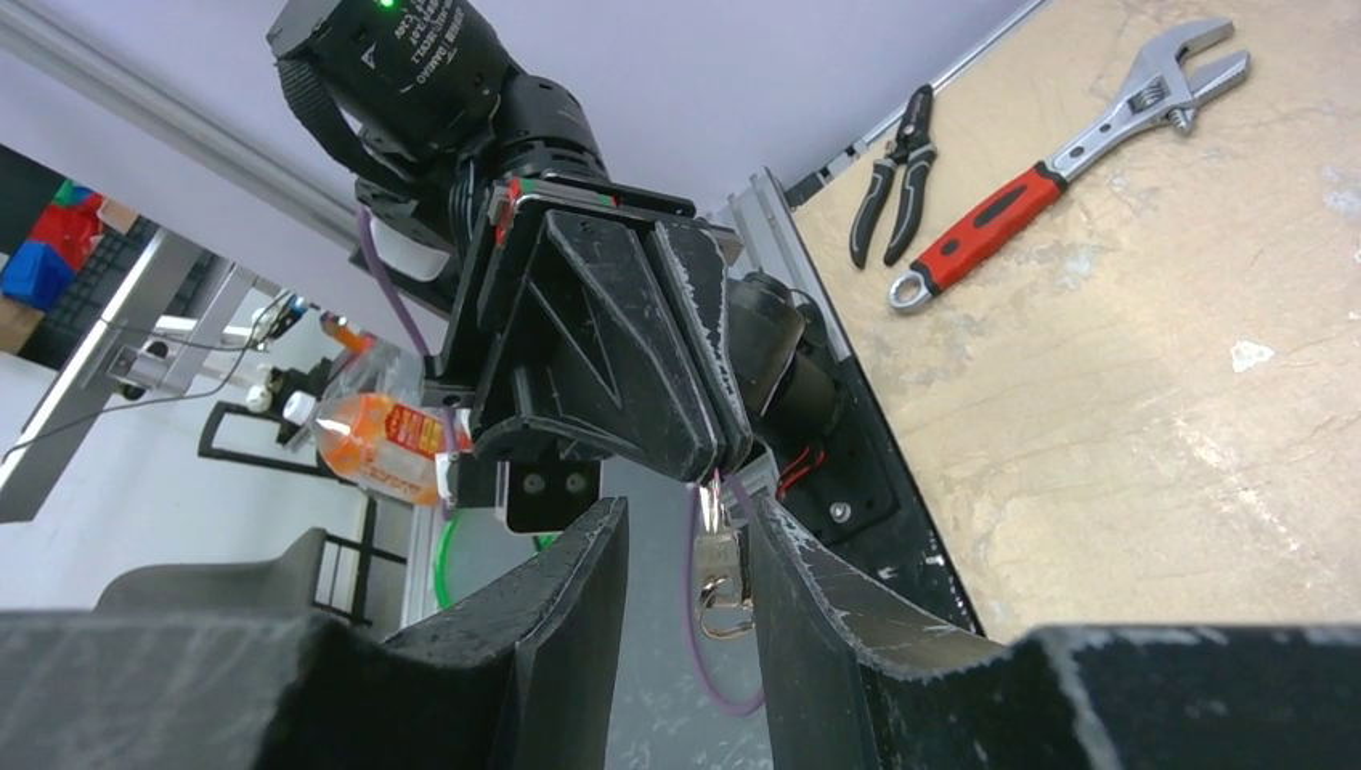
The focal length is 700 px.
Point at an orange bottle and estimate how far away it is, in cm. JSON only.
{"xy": [381, 440], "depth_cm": 71.6}
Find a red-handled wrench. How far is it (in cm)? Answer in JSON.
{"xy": [1159, 100], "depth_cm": 42.1}
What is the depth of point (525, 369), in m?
0.214
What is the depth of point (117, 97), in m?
0.513
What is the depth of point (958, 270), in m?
0.473
